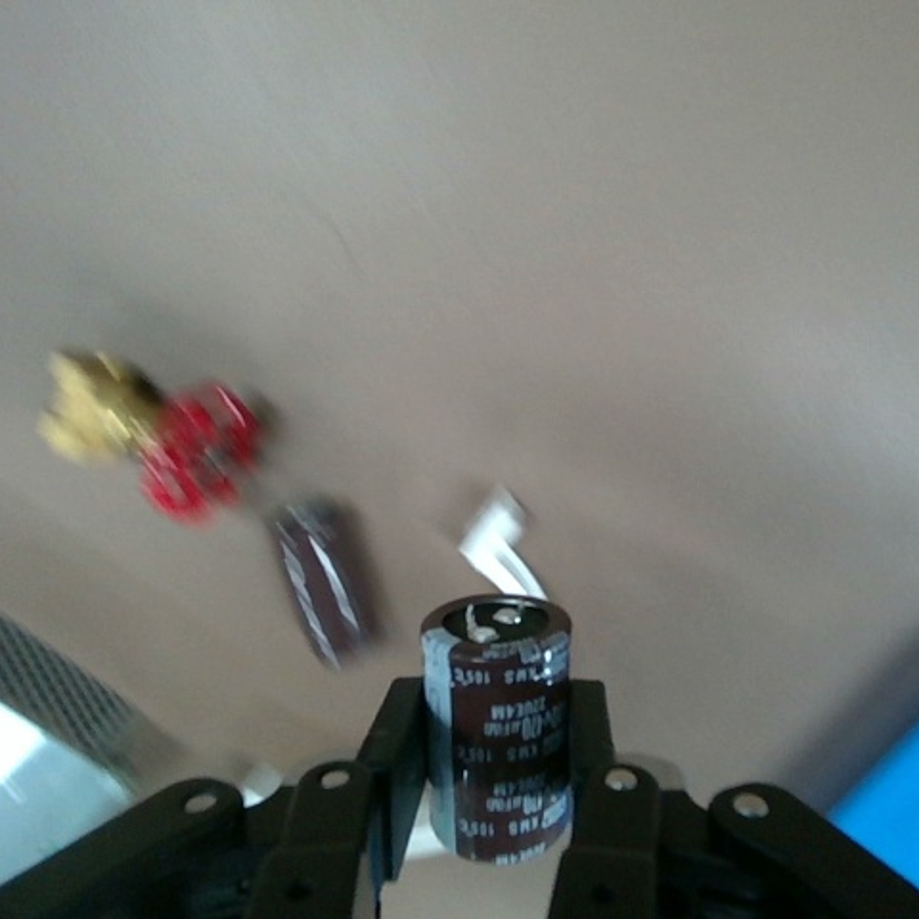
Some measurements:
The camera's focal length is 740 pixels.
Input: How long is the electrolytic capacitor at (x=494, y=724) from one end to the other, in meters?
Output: Approx. 0.052m.
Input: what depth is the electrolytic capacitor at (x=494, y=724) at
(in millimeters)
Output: Approx. 138mm.
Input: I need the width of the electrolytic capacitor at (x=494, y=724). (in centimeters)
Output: Approx. 2.7cm.
